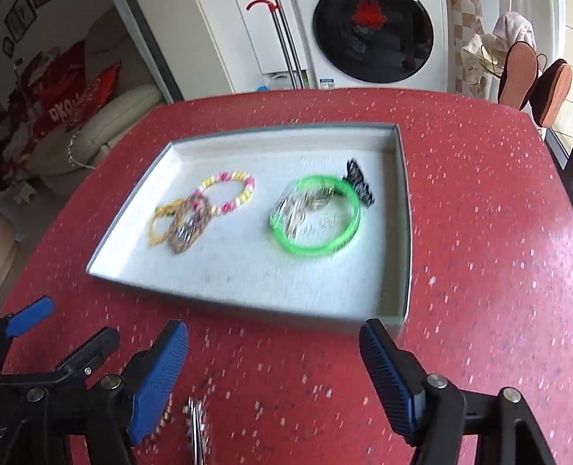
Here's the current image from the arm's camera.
- How far does the grey tray at pixel (x=406, y=231) lie from the point of view of this shot? Report lengths in meters. A rough figure will do.
- Approximately 0.19 m
- In this picture, how far from the camera is the point at (x=307, y=128)? Report lengths in meters. A rough figure will do.
- Approximately 0.30 m
- I'm wondering how far the point at (x=211, y=364) is from the grey tray at pixel (x=406, y=231). Report lengths in meters. A rough figure will do.
- Approximately 0.17 m
- Camera-to-point at (x=211, y=220) range? Report lengths in meters. A rough figure will do.
- Approximately 0.28 m
- Estimate how far from the lens the point at (x=29, y=288) is. Report lengths in meters. A rough figure will do.
- Approximately 0.31 m
- distance from the point at (x=307, y=128) to the point at (x=29, y=288)? Report lengths in meters. A rough figure will do.
- Approximately 0.47 m
- The point at (x=308, y=6) and the point at (x=398, y=463): which one is nearer to the camera?
- The point at (x=398, y=463)
- Camera distance of the point at (x=211, y=364)? Report lengths in meters. A rough figure will do.
- Approximately 0.19 m
